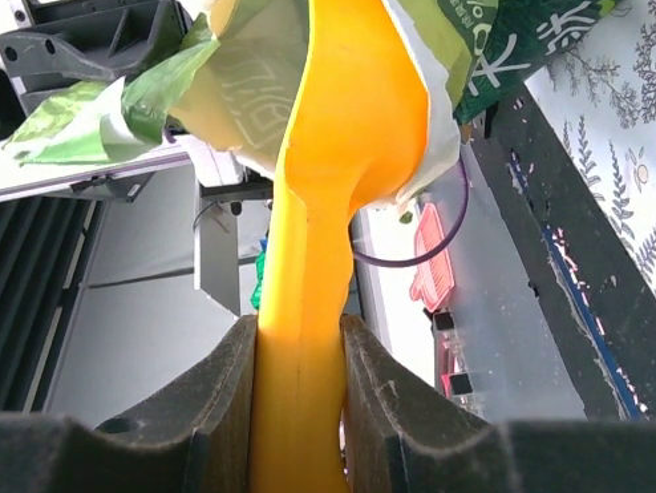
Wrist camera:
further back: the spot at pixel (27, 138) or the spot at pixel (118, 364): The spot at pixel (118, 364).
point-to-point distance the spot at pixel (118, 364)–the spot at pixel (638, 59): 3514 mm.
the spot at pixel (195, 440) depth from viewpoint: 61 mm.
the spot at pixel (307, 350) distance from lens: 118 mm.
